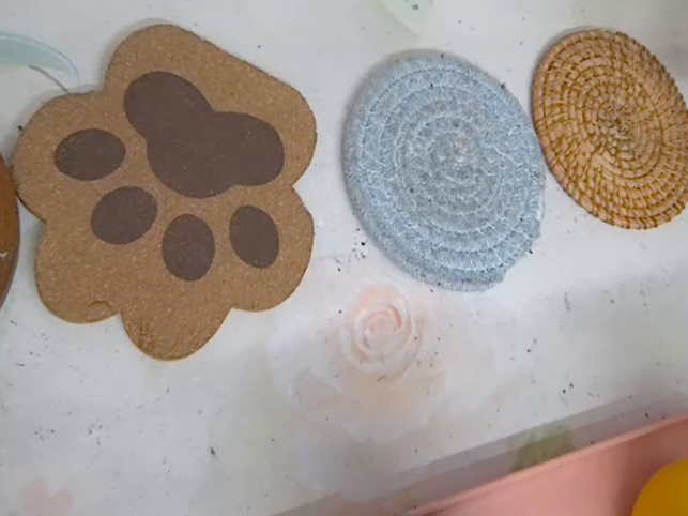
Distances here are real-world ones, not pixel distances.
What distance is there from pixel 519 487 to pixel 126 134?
212mm

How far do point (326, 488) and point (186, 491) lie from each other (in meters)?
0.053

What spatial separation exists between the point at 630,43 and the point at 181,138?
0.842 ft

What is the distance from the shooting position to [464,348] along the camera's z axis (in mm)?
324

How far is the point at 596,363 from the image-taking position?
34.6 centimetres

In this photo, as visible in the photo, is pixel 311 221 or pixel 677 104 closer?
pixel 311 221

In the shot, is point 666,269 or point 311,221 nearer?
point 311,221

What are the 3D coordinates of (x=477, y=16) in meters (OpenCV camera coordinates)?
(0.071, -0.121, 0.368)

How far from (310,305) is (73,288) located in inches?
3.58

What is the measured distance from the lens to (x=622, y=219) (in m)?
0.364

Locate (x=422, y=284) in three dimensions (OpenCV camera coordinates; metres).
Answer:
(0.035, 0.009, 0.323)

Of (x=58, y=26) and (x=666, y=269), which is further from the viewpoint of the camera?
(x=666, y=269)

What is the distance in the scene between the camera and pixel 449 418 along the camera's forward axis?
31.5 centimetres

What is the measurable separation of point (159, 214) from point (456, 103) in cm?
14.9

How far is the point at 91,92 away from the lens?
28.6 cm

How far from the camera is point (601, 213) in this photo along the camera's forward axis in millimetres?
359

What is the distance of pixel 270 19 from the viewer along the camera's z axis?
32.5cm

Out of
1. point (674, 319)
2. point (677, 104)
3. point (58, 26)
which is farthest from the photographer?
point (677, 104)

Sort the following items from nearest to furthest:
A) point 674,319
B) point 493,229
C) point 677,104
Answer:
point 493,229
point 674,319
point 677,104

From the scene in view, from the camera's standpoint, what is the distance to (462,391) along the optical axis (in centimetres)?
32.0

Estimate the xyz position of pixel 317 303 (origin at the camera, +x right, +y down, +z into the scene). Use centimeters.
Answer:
(-1.0, 1.6, 30.6)

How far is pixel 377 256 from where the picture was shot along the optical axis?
0.319 meters

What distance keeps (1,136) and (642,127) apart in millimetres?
310
